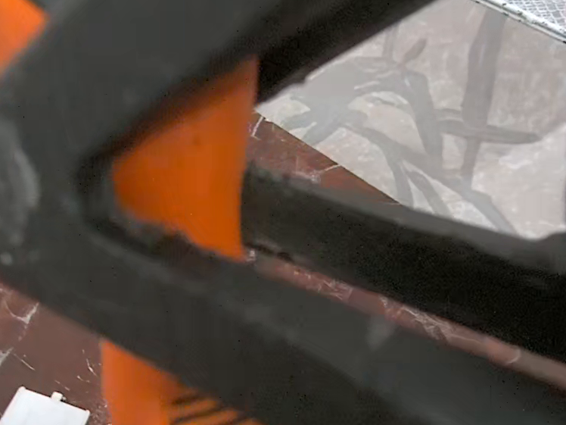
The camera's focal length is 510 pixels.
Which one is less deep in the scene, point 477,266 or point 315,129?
Point 477,266.

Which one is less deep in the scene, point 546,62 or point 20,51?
Point 20,51.

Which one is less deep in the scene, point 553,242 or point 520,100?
Point 553,242.

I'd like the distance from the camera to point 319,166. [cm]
58.4cm.

